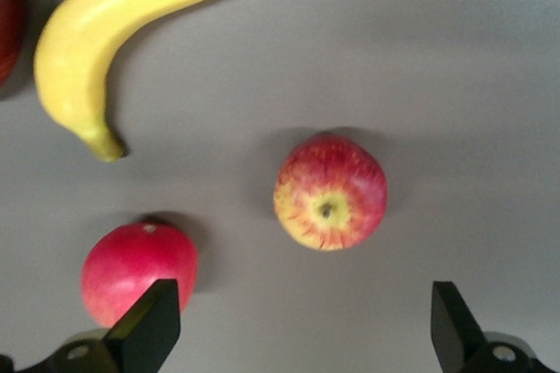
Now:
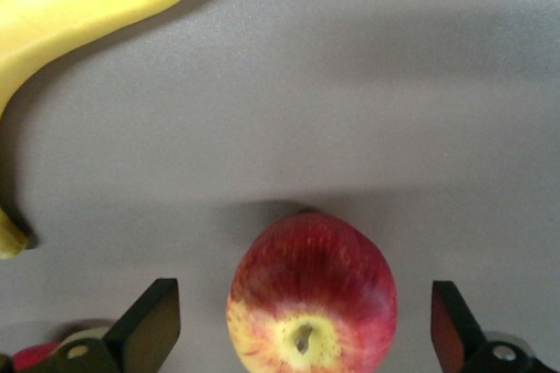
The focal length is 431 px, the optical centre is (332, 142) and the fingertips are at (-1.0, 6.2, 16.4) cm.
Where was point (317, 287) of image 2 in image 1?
[337, 175]
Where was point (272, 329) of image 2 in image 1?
[307, 201]
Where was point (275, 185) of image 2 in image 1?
[303, 116]
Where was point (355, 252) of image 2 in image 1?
[362, 156]
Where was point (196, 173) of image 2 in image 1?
[247, 105]
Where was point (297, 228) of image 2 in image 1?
[323, 140]
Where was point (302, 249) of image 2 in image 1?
[328, 152]
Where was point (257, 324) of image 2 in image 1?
[297, 198]
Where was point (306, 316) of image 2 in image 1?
[329, 194]
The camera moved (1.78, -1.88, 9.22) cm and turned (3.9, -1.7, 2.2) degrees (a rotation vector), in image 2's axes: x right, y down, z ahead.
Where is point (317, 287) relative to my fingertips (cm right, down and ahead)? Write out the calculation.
In image 1: (337, 175)
Lens distortion: small
Without the rotation = (337, 175) rotated by (-3.9, 1.7, -2.2) degrees = (352, 204)
Parallax in y = 204 - 287 = -83 px
Pixels from centre = 204 - 142 = 62 px
Depth = (focal length * move down - pixels from centre * move ahead) / parallax = (431 * (-1.88) - 62 * 9.22) / (-83) = (-810.28 - 571.64) / (-83) = -1381.92 / (-83) = 16.6 cm
Right of the camera = (x - centre x) * depth / focal length = (317 - 332) * 16.6 / 431 = -0.6 cm
Down from the camera = (y - centre y) * depth / focal length = (287 - 142) * 16.6 / 431 = 5.6 cm
Offset = (right, down, depth) - fingertips = (-0.6, 5.6, 16.6) - (-1.0, 6.2, 16.4) = (0.4, -0.6, 0.2) cm
Would the fingertips close on that exact spot? yes
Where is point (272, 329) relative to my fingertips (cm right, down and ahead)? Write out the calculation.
In image 1: (307, 201)
Lens distortion: small
Without the rotation = (307, 201) rotated by (-3.9, 1.7, -2.2) degrees = (322, 232)
Parallax in y = 232 - 329 = -97 px
Pixels from centre = 232 - 142 = 90 px
Depth = (focal length * move down - pixels from centre * move ahead) / parallax = (431 * (-1.88) - 90 * 9.22) / (-97) = (-810.28 - 829.8) / (-97) = -1640.08 / (-97) = 16.9 cm
Right of the camera = (x - centre x) * depth / focal length = (272 - 332) * 16.9 / 431 = -2.4 cm
Down from the camera = (y - centre y) * depth / focal length = (329 - 142) * 16.9 / 431 = 7.3 cm
Offset = (right, down, depth) - fingertips = (-2.4, 7.3, 16.9) - (-1.0, 6.2, 16.4) = (-1.4, 1.1, 0.5) cm
Would the fingertips close on that exact spot? maybe
